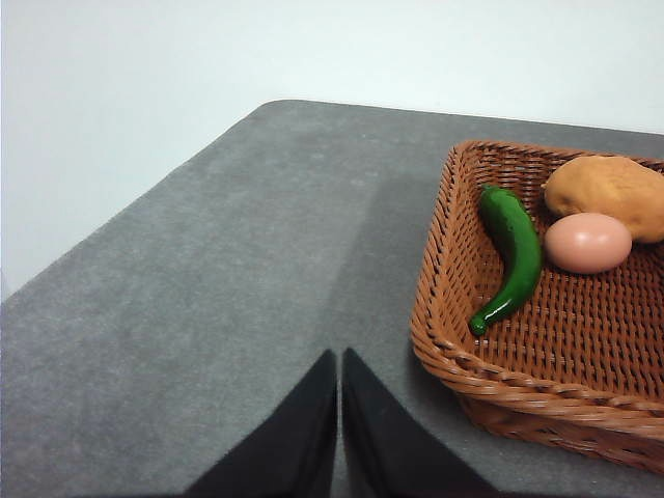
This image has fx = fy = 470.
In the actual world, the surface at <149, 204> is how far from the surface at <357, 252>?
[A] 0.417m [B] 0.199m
B
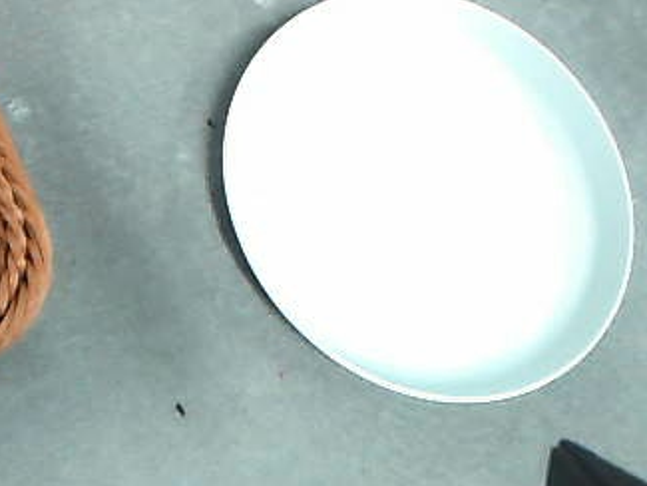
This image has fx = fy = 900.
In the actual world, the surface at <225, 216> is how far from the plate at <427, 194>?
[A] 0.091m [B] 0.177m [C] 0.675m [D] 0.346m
A
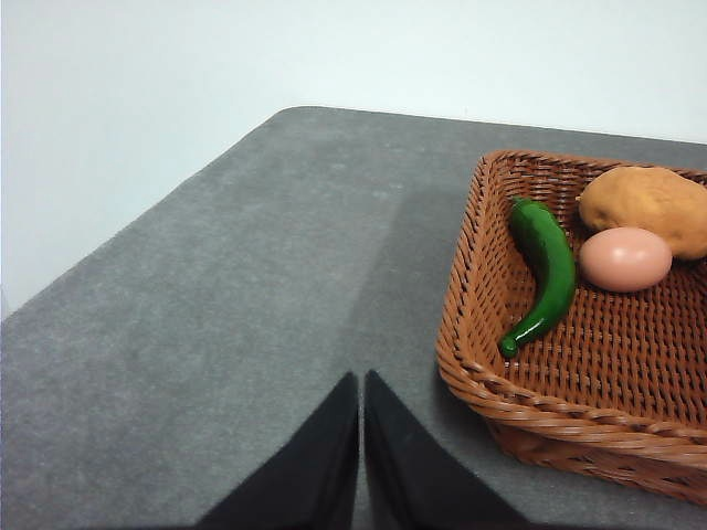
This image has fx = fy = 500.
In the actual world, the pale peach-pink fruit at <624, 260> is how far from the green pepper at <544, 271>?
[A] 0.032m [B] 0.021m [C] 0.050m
C
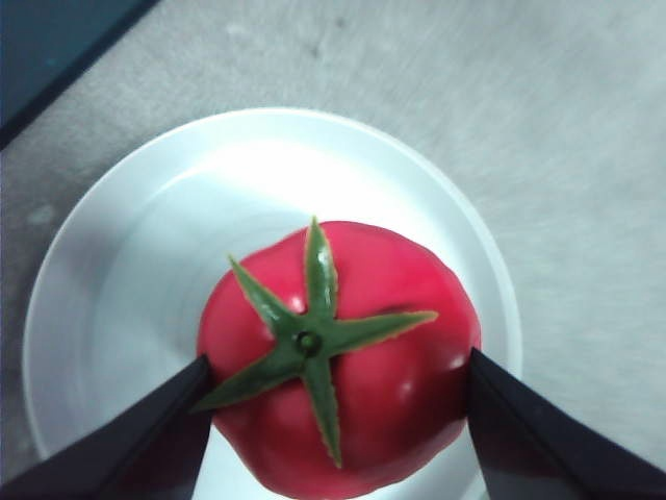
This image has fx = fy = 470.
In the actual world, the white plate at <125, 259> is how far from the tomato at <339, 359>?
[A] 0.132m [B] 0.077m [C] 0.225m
A
